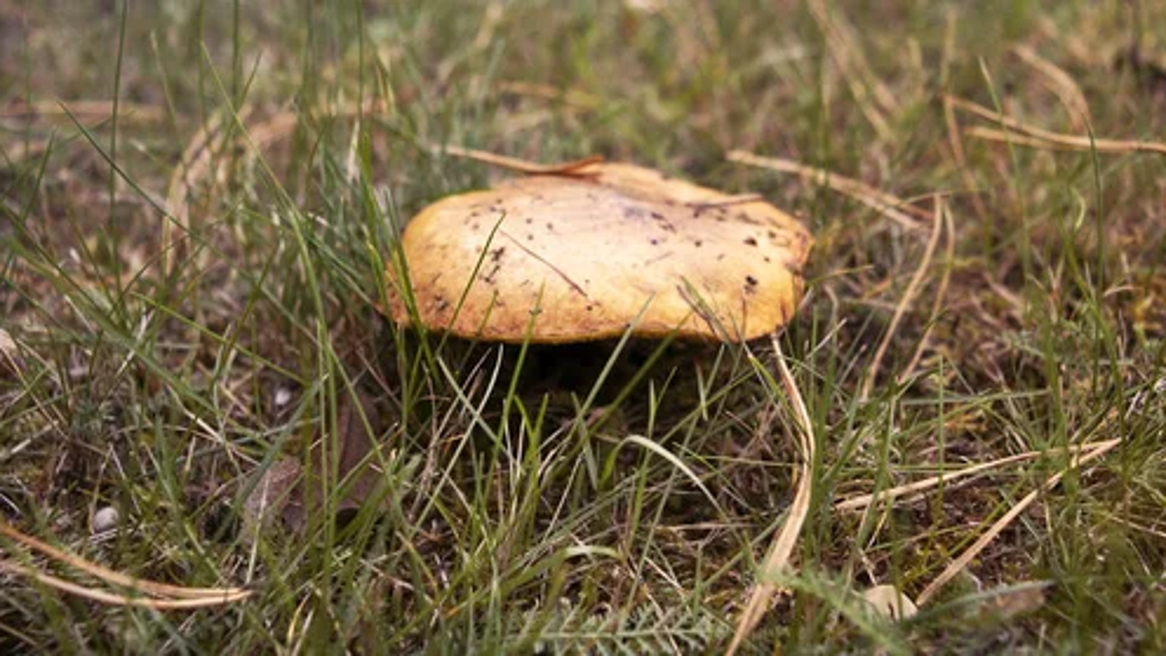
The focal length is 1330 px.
Judging from the image, the mushroom cap near (x=598, y=262) is about 3 in long.
Seen from the camera, the mushroom cap near (x=598, y=262) lies at a depth of 11 in.
